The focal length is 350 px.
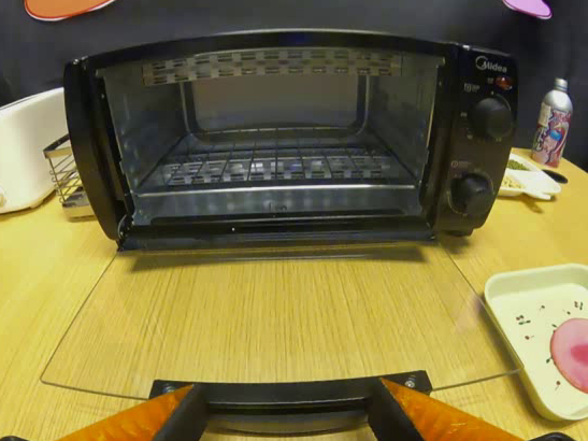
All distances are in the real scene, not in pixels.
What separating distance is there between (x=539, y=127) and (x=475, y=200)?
38.8cm

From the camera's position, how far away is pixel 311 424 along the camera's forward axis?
135mm

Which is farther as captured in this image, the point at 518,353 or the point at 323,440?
the point at 518,353

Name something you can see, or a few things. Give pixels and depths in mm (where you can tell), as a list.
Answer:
- small wire rack [67,174]
- white toaster [6,150]
- spray can [553,122]: 425 mm
- white square tray [522,297]: 220 mm
- bare wire shelf [273,165]

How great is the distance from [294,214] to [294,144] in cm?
15.6

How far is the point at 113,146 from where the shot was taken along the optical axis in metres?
0.239

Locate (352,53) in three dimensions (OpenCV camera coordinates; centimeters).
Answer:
(3.8, -12.8, 20.3)

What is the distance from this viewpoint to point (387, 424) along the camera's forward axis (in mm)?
107

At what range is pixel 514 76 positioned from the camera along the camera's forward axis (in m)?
0.189

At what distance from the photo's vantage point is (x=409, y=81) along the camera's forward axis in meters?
0.249

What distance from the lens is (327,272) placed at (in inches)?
10.09

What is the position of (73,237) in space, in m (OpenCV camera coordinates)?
(-0.233, 0.015, 0.310)

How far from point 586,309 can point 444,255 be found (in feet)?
0.467

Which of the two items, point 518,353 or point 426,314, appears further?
point 426,314

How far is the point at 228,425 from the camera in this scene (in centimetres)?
13.6

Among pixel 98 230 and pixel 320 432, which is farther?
pixel 98 230

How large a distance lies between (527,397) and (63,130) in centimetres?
65.0

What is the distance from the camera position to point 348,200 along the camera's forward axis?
0.280 metres
